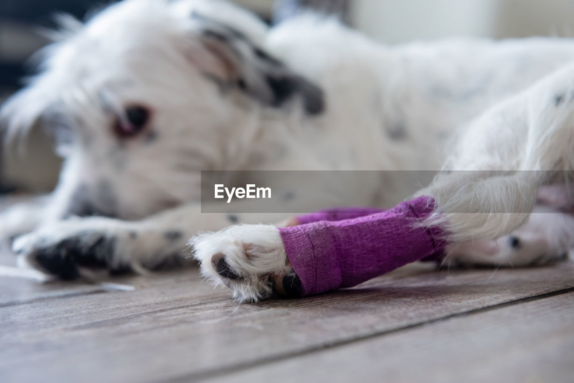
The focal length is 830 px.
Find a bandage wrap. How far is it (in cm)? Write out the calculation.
Pixel: (360, 243)
Opposite edges: (289, 258), (438, 228)
Span in the image = √((438 − 289)² + (258 − 228)²) = 152 px
Real span ≈ 8.0 cm
Distance from the camera = focal length × real span / span in the image = 830 × 8.0 / 152 = 43.7 cm
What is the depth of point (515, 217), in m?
0.446
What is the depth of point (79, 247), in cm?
53.8
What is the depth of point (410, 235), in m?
0.438
